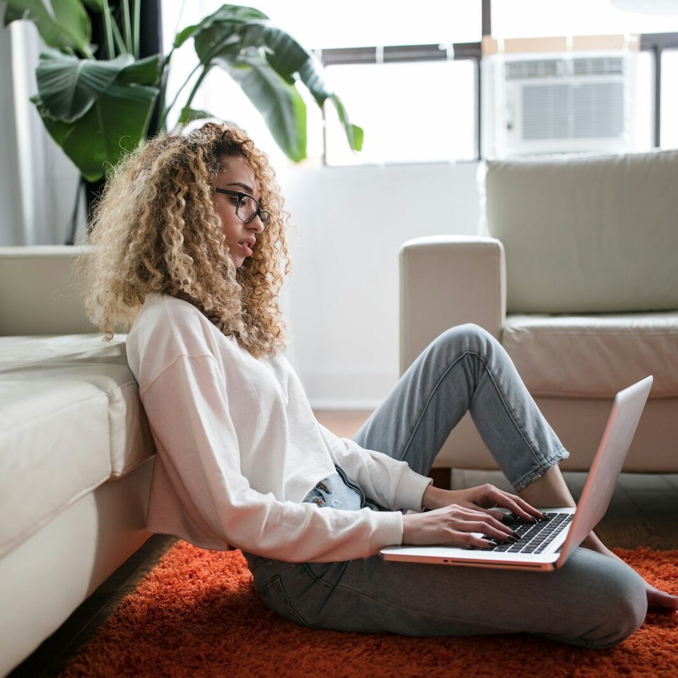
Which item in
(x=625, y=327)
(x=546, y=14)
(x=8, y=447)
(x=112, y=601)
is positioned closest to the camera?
(x=8, y=447)

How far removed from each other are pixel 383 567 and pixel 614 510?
3.22 ft

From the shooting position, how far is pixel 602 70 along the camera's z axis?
3.26m

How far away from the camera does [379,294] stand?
3426 mm

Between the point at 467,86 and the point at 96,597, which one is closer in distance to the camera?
the point at 96,597

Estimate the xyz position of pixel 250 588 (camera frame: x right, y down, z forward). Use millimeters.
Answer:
(-151, 425, 1358)

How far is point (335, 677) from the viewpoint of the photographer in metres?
1.03

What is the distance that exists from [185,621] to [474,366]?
2.00 feet

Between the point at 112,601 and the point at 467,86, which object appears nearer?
the point at 112,601

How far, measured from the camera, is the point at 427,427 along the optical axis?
1.34 metres

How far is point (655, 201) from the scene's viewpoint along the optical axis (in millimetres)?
2258

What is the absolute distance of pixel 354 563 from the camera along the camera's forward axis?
1.08 meters

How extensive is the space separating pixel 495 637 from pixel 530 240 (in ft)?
4.51

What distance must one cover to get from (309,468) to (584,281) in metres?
1.34

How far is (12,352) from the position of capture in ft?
4.61

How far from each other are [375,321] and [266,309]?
2.15m

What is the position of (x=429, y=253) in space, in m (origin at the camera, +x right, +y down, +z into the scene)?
(0.22, -0.20, 1.90)

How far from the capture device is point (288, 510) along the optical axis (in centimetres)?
100

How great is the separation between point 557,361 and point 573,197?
0.71m

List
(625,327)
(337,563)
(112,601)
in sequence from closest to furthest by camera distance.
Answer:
(337,563), (112,601), (625,327)

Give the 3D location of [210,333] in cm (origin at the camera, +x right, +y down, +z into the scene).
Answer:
(-17, -1, 104)

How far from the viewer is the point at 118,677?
106 cm

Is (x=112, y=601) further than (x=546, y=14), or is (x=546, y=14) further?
(x=546, y=14)
